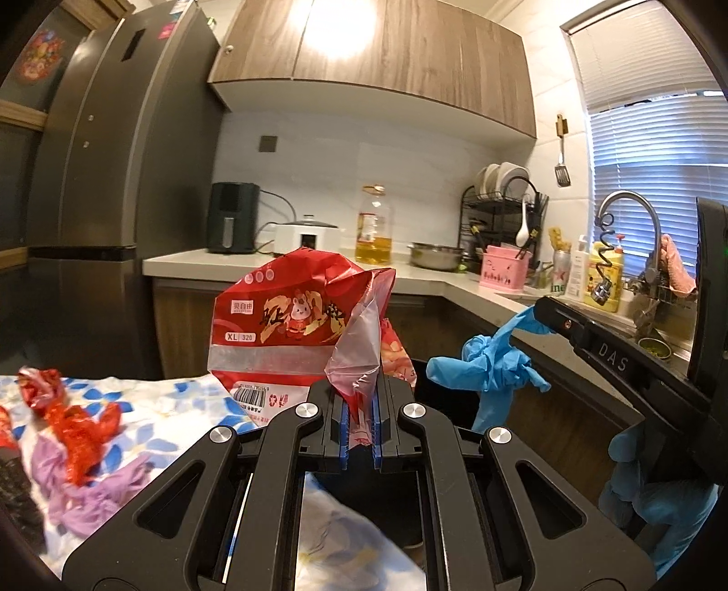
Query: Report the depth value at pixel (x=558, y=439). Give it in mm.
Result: 339 millimetres
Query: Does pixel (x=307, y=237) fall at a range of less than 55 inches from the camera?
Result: yes
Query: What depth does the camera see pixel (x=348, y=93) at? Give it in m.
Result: 0.954 metres
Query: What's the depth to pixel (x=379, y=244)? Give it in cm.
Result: 114.4 centimetres
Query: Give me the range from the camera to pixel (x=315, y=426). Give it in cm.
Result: 7.6 centimetres
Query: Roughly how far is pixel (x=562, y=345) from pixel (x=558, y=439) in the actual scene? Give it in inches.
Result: 6.9 inches
